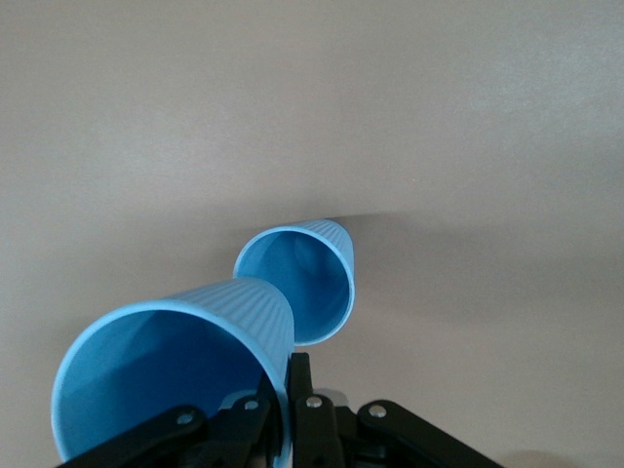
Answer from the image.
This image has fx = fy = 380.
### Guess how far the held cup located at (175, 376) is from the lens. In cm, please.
That's 18.6 centimetres.

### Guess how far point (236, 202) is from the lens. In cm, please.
That's 35.5 centimetres.

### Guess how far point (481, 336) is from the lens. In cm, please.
That's 33.3 centimetres.

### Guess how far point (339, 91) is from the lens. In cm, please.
That's 31.1 centimetres.

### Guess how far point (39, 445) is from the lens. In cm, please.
That's 50.1 centimetres.

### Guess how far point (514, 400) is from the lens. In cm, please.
That's 33.9 centimetres.

